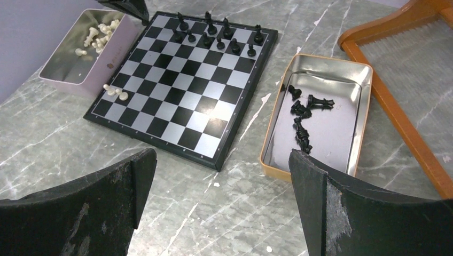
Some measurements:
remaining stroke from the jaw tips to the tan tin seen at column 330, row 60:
22 centimeters
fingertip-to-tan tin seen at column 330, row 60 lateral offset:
16 centimeters right
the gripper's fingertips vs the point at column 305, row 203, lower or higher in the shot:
higher
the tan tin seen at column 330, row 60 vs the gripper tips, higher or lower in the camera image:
higher
